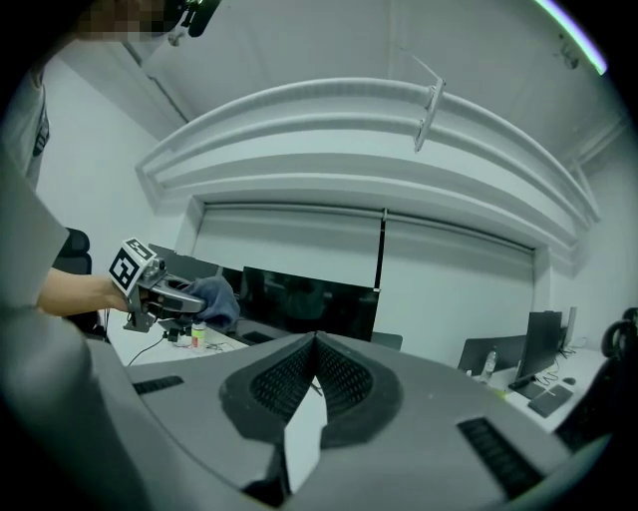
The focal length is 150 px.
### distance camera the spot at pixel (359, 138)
The spot at pixel (359, 138) is at a depth of 81.9 centimeters.

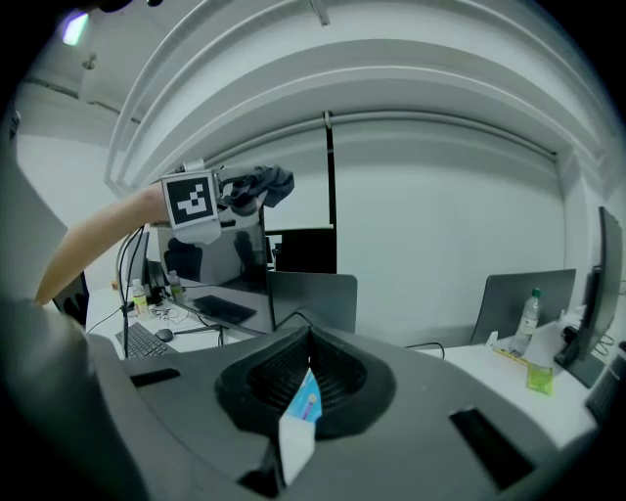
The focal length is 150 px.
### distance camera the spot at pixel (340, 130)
The spot at pixel (340, 130) is at a depth of 62.0 centimeters.

